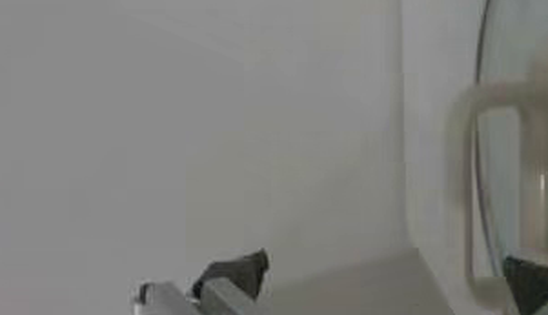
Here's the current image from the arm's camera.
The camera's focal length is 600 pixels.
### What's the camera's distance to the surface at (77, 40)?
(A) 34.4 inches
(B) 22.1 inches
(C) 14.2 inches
(B)

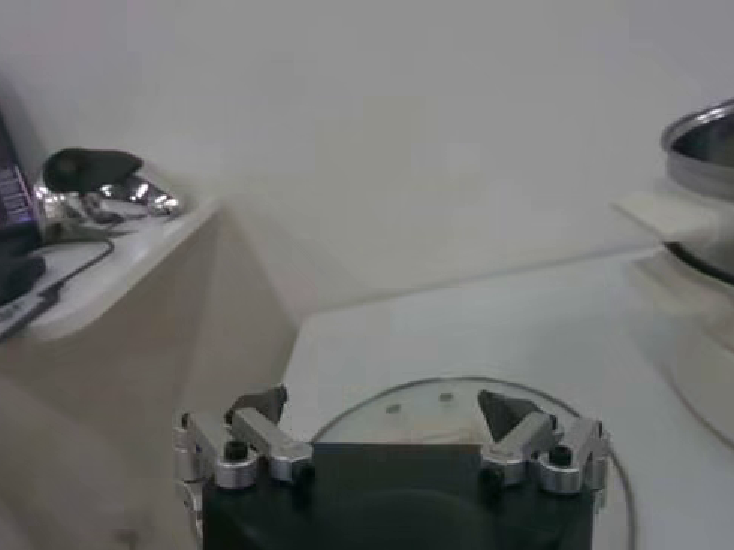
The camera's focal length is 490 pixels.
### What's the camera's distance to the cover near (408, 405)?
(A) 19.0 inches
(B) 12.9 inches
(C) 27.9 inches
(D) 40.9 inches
(A)

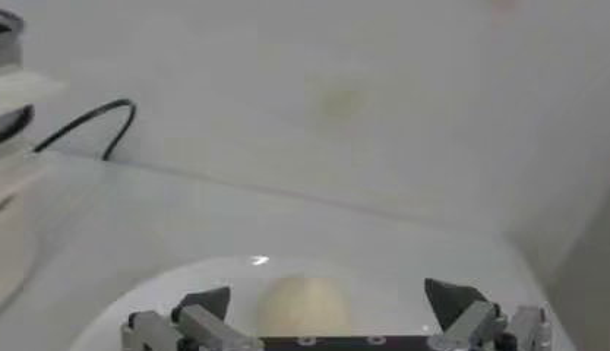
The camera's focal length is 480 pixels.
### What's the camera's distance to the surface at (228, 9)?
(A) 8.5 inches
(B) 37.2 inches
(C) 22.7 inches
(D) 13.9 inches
(C)

